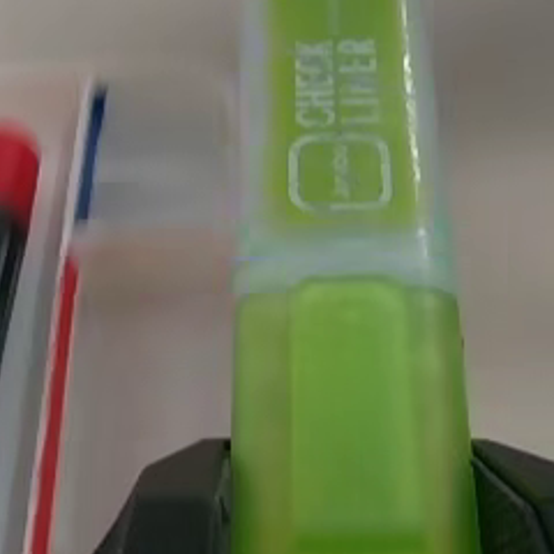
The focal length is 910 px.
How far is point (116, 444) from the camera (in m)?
0.169
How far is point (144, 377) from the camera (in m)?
0.178
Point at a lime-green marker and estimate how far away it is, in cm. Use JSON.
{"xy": [345, 266], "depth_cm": 9.9}
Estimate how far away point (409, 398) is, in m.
0.093
